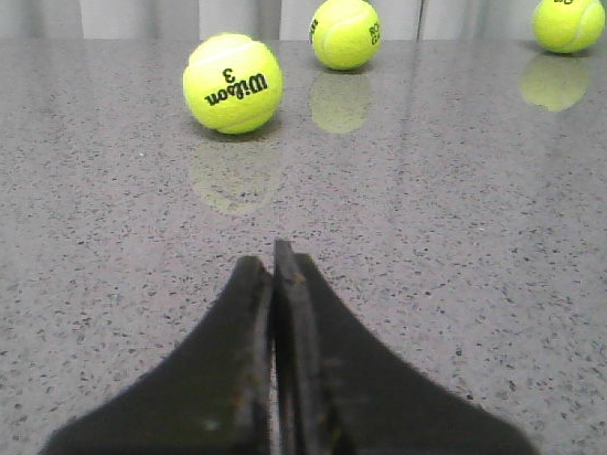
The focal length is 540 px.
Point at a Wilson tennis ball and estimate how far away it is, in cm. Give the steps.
Pixel: (232, 78)
Endpoints: (183, 83), (283, 83)
Size in the image = 283 - 183 = 100 px
Physical size ≈ 6.9 cm
Distance = focal length * physical size / size in the image = 540 * 6.9 / 100 = 37.3 cm
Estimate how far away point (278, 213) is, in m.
0.297
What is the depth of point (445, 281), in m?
0.242
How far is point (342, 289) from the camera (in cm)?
23.8
